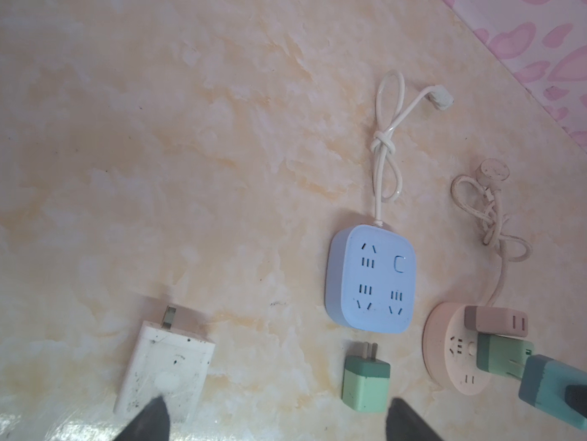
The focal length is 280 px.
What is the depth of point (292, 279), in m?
0.279
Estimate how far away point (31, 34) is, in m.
0.204
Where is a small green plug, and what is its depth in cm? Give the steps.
Pixel: (365, 384)
Opposite edges: (343, 376), (389, 379)
Size in the image = √((389 - 343)² + (379 - 376)²) = 46 px
Actual size ≈ 4.6 cm
Distance = focal length × actual size / size in the image = 280 × 4.6 / 46 = 28.0 cm
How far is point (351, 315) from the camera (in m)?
0.269
